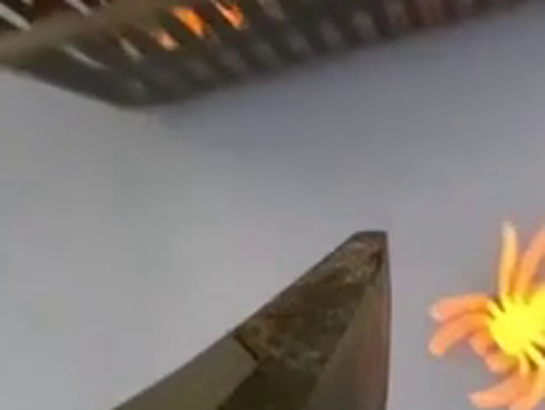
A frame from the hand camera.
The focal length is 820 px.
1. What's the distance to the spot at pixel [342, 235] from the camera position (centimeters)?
17
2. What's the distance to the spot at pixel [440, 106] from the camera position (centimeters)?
17
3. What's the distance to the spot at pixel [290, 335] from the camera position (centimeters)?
8
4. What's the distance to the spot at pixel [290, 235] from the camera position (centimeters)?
18
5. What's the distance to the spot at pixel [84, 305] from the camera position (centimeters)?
19
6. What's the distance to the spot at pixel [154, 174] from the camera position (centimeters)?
19
